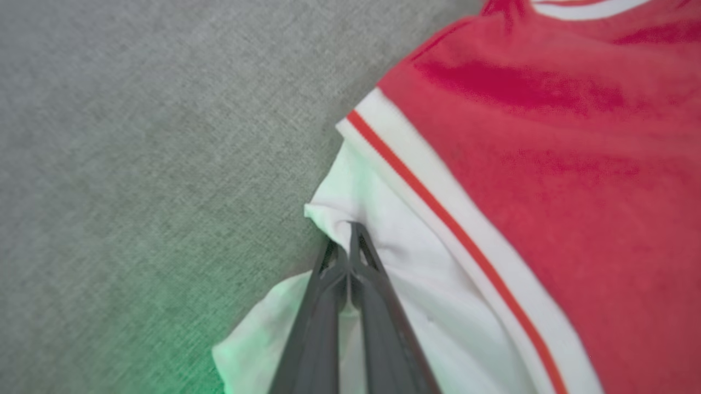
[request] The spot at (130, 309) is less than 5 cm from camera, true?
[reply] no
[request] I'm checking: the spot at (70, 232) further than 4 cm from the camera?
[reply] yes
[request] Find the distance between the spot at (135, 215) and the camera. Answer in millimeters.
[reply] 92
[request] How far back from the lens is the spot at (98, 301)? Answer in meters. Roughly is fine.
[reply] 0.09
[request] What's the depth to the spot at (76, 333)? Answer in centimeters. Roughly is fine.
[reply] 9
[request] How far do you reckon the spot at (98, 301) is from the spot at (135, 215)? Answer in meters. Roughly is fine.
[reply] 0.03
